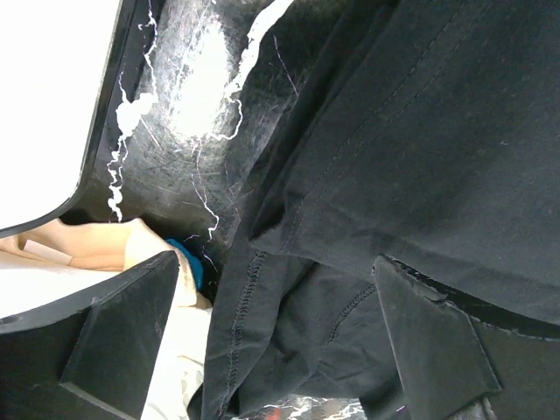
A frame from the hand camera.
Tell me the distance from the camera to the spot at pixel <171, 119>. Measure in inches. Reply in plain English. 6.0 inches.
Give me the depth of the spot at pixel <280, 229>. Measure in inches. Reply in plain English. I'd estimate 6.7 inches.
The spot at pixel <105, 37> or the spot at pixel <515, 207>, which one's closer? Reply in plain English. It's the spot at pixel <105, 37>.
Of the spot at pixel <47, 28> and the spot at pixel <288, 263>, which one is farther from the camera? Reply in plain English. My answer is the spot at pixel <288, 263>.
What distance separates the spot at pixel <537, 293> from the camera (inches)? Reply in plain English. Estimated at 7.5 inches.
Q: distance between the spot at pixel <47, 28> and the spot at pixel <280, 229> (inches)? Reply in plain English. I get 4.6 inches.
